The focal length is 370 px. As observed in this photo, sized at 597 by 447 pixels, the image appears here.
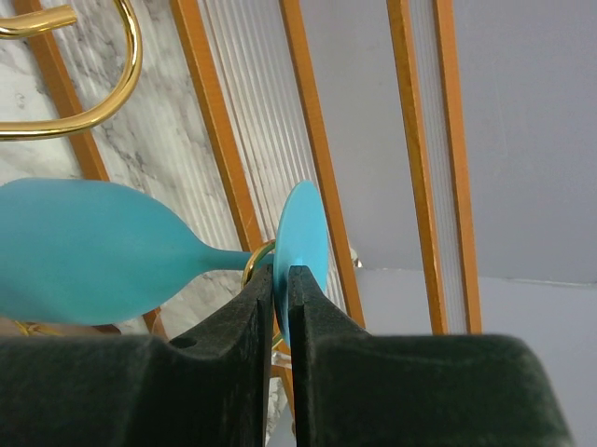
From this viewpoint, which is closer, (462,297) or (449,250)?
(449,250)

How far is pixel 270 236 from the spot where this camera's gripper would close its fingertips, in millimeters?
402

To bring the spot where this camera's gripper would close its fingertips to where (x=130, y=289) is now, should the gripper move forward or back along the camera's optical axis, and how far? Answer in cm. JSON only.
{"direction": "forward", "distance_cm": 2.2}

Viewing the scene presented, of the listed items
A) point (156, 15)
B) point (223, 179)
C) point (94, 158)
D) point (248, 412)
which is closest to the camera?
point (248, 412)

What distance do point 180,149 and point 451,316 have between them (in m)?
0.337

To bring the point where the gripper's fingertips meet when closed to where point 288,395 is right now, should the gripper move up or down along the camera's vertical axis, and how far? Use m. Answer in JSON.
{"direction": "down", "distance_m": 0.145}

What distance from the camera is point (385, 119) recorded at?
50.1 centimetres

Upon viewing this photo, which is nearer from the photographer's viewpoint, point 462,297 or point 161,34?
point 462,297

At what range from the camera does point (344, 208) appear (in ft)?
2.208

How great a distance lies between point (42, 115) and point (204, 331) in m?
0.337

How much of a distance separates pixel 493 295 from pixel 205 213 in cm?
48.7

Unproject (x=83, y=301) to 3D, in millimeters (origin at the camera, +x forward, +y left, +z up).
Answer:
(168, 100, -35)

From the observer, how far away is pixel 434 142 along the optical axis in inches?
11.74

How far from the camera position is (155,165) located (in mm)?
403

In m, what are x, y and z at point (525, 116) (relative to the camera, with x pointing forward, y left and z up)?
(0.419, -0.260, 0.125)

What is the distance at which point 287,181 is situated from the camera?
572 mm

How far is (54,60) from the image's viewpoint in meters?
0.305

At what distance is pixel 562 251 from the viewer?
20.79 inches

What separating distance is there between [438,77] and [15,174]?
354 mm

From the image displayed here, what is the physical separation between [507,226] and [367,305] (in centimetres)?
29.3

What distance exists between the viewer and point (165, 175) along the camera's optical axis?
414 mm

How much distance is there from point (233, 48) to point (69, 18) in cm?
41.5

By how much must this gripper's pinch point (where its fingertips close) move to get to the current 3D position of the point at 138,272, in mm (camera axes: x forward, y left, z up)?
(19, 68, -4)

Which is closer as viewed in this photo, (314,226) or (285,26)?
(314,226)

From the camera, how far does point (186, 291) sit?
1.430 feet

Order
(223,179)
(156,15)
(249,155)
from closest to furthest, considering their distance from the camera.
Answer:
1. (223,179)
2. (156,15)
3. (249,155)

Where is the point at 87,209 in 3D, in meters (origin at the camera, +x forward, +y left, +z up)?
(0.158, 0.092, 0.007)
